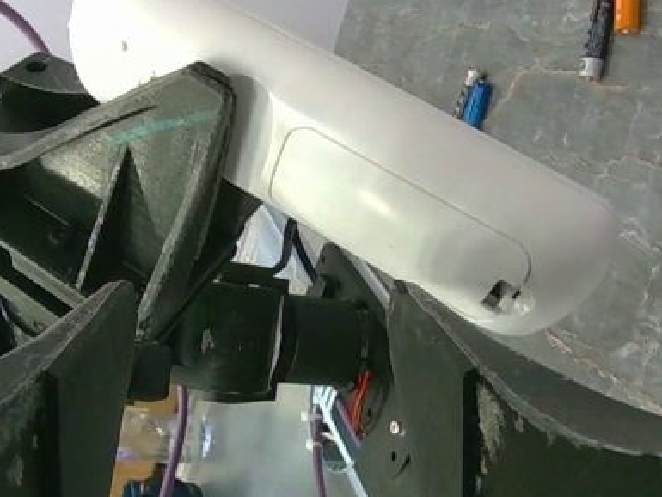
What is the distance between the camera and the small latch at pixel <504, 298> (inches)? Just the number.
6.1
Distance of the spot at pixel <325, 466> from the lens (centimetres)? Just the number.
52.7
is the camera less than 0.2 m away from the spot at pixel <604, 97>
No.
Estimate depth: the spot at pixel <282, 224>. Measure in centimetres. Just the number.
65.3
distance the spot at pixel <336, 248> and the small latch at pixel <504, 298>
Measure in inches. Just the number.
15.6
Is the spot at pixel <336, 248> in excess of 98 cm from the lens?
No.
